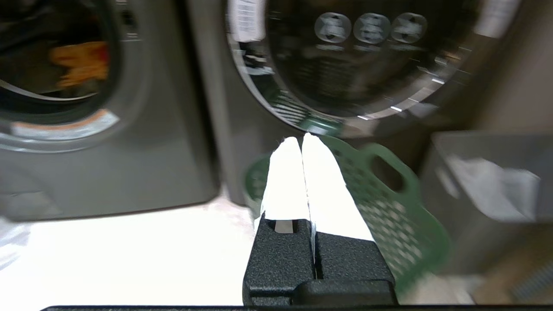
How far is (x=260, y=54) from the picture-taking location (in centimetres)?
54.4

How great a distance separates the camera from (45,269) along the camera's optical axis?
2.547 feet

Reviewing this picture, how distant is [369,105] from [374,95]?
0.96 inches

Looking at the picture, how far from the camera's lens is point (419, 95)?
0.627m

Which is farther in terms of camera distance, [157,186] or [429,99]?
[157,186]

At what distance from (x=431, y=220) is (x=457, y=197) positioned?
0.465 ft

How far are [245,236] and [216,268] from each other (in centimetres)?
12.3

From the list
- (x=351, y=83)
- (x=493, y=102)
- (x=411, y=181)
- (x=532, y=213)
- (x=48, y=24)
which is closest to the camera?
(x=411, y=181)

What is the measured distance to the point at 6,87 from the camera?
2.246ft

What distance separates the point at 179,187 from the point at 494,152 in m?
0.880

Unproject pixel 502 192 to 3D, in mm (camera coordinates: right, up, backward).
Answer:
(575, -94, -699)

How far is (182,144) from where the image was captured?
72.8 cm

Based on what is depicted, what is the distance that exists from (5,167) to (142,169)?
0.326m

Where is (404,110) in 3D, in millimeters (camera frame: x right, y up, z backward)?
(298, 104, -646)

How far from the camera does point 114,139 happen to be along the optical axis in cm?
68.8

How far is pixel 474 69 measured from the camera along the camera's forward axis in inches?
23.34

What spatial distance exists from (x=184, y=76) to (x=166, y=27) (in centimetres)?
10.9

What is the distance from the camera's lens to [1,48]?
77.0cm

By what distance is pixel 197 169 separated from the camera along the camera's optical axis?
80.4 cm

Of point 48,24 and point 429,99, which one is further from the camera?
point 48,24

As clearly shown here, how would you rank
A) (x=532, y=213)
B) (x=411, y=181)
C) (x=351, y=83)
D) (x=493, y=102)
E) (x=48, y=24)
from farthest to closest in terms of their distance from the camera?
(x=48, y=24) → (x=532, y=213) → (x=493, y=102) → (x=351, y=83) → (x=411, y=181)

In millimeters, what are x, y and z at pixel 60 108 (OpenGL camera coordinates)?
(-539, 118, -694)

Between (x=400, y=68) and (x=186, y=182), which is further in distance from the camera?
(x=186, y=182)
